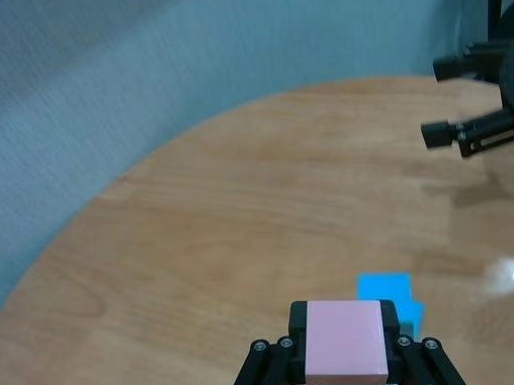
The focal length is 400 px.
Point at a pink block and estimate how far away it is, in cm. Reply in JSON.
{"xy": [344, 344], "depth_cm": 14.1}
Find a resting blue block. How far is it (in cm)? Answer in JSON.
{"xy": [392, 286], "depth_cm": 22.4}
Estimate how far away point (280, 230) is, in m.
0.344
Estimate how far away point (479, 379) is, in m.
0.239
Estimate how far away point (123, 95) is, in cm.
41.7
